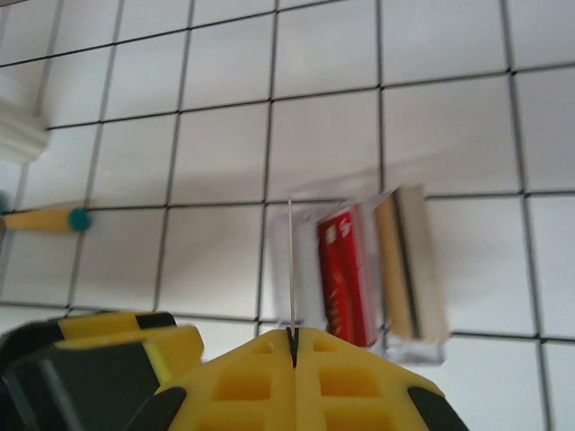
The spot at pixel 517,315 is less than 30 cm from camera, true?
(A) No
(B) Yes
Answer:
B
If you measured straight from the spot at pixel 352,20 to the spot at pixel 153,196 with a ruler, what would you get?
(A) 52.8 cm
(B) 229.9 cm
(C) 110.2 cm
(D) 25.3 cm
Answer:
D
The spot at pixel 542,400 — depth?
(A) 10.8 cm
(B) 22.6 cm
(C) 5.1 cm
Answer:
B
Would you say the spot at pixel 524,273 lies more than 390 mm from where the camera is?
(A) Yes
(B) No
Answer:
B
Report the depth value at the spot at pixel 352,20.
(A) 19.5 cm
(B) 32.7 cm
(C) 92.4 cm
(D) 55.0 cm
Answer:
B
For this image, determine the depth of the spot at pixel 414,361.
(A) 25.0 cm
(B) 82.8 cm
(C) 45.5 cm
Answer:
A
